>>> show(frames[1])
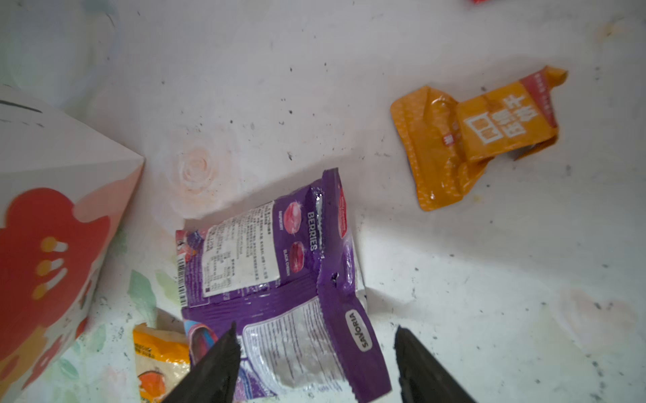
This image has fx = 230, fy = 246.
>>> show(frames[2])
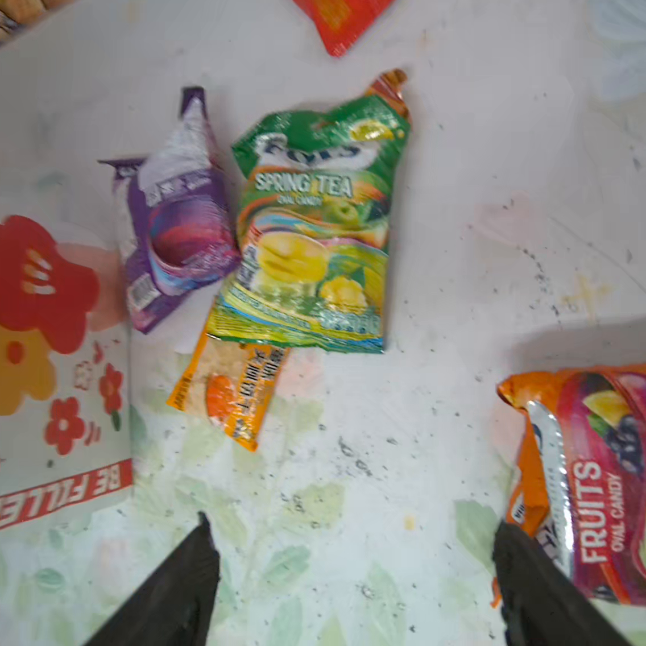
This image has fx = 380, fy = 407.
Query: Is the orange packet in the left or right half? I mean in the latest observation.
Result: Left.
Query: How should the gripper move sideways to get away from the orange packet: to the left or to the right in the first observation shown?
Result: Left.
